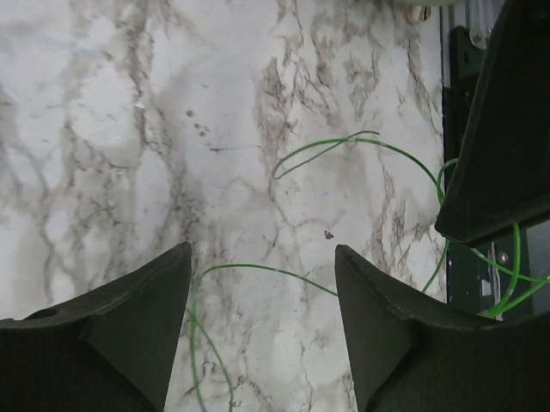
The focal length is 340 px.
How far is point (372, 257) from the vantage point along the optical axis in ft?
1.027

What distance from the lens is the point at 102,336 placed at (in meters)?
0.073

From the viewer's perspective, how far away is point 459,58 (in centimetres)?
40.1

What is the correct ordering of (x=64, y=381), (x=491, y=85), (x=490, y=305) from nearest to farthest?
1. (x=64, y=381)
2. (x=491, y=85)
3. (x=490, y=305)

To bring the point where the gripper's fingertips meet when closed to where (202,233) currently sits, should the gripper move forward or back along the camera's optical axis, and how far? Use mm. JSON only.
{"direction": "forward", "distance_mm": 109}

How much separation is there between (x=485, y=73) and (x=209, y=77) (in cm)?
22.7

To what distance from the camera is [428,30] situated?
40.4cm

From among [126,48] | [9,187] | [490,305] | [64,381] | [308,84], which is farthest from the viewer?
[490,305]

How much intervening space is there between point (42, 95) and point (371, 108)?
0.286 metres

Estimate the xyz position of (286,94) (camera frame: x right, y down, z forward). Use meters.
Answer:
(0.008, -0.106, 0.310)

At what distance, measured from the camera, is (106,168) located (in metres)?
0.241

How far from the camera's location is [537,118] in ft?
0.331

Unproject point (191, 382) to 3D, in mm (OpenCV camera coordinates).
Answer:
(-61, 122, 236)

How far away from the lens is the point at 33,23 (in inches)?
9.46

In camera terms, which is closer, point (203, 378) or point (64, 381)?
point (64, 381)

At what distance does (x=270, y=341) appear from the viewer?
0.263m

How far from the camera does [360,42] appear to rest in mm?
357

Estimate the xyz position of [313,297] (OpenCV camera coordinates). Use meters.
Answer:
(0.030, 0.073, 0.283)

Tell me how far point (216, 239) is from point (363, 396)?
179mm

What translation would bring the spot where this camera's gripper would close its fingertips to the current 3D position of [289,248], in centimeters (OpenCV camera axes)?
(1.6, 1.3, 13.4)

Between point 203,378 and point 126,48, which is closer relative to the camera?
point 203,378

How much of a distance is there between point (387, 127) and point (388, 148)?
23mm

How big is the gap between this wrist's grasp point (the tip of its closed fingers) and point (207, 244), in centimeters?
11.9

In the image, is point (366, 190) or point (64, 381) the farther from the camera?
point (366, 190)

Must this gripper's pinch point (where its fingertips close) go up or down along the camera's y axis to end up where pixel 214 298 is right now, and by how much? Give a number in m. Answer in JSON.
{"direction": "down", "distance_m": 0.047}

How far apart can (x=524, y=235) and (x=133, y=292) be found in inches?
17.79

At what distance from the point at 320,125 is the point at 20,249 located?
253 mm
